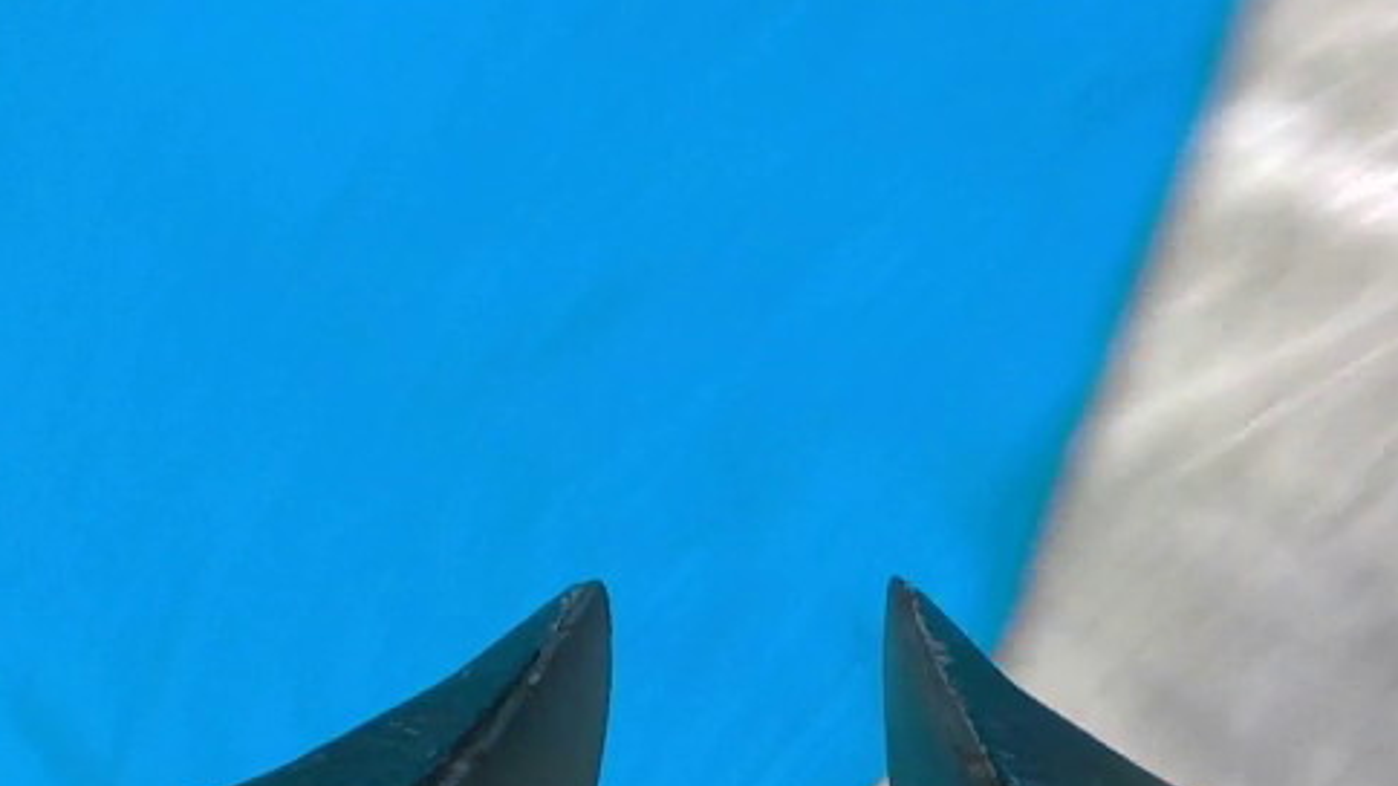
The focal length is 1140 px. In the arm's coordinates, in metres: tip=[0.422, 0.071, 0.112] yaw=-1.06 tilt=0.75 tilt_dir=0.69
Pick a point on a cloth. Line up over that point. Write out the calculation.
Cloth: at (402, 209)
Going straight down, the gripper lands at: (837, 492)
Gap right in the picture ≈ -0.097 m
Gap up in the picture ≈ 0.061 m
Picture right, in the arm's axes = (cos(yaw), sin(yaw)) = (cos(-1.06), sin(-1.06)) = (0.489, -0.872)
Picture up, in the arm's axes = (-sin(yaw), cos(yaw)) = (0.872, 0.489)
Move = gap right * picture right + gap up * picture up = -0.097 * (0.489, -0.872) + 0.061 * (0.872, 0.489) = (0.006, 0.114) m
Goal = tip + move = (0.422, 0.071) + (0.006, 0.114) = (0.428, 0.185) m
Length of the move = sqrt(0.006^2 + 0.114^2) = 0.114 m
Lined up before moving (within 0.02 m)? 0.114 >= 0.02, so no
